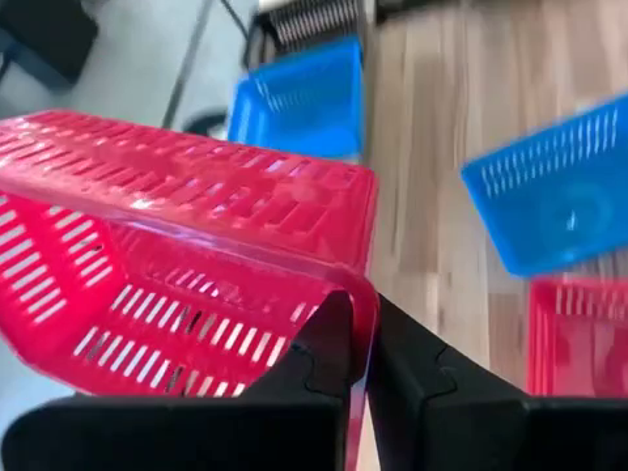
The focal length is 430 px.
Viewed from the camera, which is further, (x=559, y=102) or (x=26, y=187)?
(x=559, y=102)

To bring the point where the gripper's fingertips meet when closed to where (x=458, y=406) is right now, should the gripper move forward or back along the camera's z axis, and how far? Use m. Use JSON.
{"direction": "back", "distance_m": 0.056}

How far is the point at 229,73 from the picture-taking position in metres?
2.325

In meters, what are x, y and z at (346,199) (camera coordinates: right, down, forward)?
(0.009, -0.010, 0.114)

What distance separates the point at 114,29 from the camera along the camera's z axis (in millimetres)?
3244

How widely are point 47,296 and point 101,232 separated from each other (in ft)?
0.109

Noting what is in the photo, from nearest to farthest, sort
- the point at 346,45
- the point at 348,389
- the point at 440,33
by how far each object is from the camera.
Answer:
the point at 348,389 → the point at 346,45 → the point at 440,33

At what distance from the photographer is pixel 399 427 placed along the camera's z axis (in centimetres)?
7.2

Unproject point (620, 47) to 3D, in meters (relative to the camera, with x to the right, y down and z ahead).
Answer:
(0.305, -0.186, 0.410)

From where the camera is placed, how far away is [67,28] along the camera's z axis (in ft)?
10.019

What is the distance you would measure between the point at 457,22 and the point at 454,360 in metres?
0.557

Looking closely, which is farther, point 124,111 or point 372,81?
point 124,111

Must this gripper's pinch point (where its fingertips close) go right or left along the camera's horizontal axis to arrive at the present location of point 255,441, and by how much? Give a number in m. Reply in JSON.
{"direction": "left", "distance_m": 0.018}

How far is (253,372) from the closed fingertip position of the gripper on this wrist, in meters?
0.081

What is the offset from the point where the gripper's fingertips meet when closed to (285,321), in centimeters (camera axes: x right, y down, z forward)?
(-2.5, 1.6, 7.1)

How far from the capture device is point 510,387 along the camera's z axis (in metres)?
0.061

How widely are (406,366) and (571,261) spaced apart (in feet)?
1.015

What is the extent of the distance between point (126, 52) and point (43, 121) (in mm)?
3345

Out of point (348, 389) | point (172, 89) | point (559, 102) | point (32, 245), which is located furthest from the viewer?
point (172, 89)

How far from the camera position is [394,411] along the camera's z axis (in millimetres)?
75

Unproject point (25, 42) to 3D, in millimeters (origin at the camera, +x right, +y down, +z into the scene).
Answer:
(-1901, -1273, 2829)

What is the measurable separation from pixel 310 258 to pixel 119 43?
3.621 metres

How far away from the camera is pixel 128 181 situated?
0.112m

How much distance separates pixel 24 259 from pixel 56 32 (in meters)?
3.588

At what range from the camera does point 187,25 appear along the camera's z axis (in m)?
2.776

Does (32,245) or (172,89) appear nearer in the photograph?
(32,245)

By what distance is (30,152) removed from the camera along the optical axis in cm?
12.4
